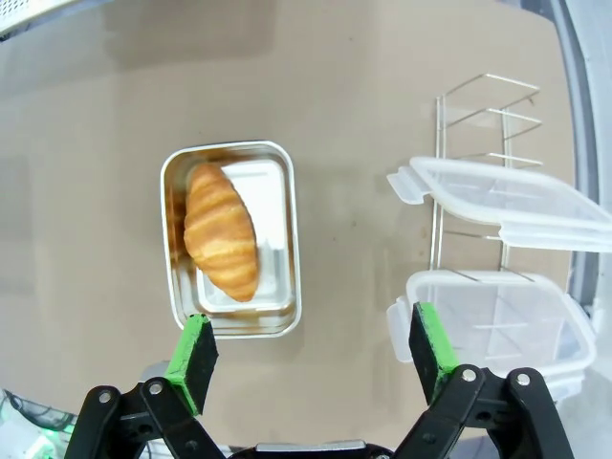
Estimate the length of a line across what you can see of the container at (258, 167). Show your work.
Real span ≈ 13.2 cm
Opposite edges: (164, 245), (296, 236)
Span in pixels = √((296 - 164)² + (245 - 236)²) = 132 px
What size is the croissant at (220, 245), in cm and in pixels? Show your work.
Real span ≈ 13.8 cm
Opposite edges: (205, 165), (231, 297)
Span in pixels = √((231 - 205)² + (297 - 165)²) = 135 px
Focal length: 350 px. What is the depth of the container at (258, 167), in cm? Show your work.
Distance = focal length · real span / span in pixels = 350 · 13.2 / 132 = 35.0 cm
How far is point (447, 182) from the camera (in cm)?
26.9
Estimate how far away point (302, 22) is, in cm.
34.6
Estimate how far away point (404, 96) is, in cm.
35.4
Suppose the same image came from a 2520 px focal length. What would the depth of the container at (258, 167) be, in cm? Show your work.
Distance = focal length · real span / span in pixels = 2520 · 13.2 / 132 = 252.0 cm
